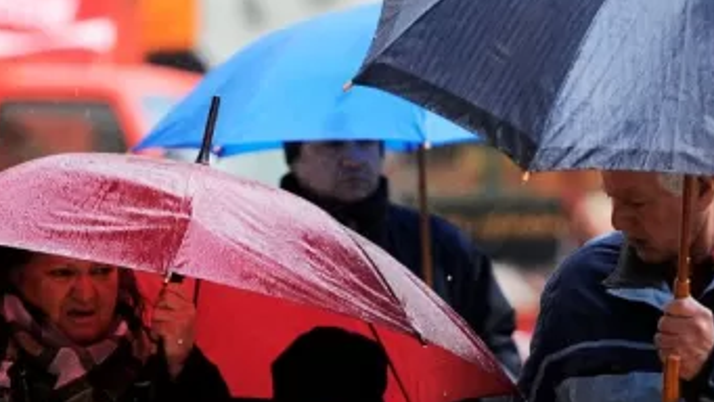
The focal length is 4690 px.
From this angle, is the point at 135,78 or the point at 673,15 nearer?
the point at 673,15

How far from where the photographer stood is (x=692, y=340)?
679cm

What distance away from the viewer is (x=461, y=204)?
119 ft

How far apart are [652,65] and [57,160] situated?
4.29 ft

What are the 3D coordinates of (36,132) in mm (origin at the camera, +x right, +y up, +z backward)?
(-1868, 397, -27362)

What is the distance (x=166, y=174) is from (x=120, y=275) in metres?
0.51

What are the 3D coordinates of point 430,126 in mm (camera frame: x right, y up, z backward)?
(161, 164, -10323)

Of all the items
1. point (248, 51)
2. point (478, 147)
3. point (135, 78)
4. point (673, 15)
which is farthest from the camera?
point (478, 147)

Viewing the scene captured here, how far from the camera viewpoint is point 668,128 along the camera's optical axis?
6479 mm

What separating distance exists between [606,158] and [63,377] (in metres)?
1.38

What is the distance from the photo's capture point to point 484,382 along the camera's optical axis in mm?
7974

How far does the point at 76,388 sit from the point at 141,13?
76.4 feet

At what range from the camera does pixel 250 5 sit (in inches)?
1505

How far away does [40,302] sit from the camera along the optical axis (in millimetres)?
7641

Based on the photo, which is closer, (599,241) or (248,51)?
(599,241)

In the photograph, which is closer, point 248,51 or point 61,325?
point 61,325

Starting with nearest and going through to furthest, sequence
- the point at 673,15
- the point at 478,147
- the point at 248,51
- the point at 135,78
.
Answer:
the point at 673,15
the point at 248,51
the point at 135,78
the point at 478,147

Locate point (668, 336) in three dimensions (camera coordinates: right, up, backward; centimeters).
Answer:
(46, -20, -683)

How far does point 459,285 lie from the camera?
10.2 meters

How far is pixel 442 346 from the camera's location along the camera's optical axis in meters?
7.40

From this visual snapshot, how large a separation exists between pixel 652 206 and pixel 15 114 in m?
20.6

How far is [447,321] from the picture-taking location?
7.69 meters

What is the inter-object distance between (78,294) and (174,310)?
176mm
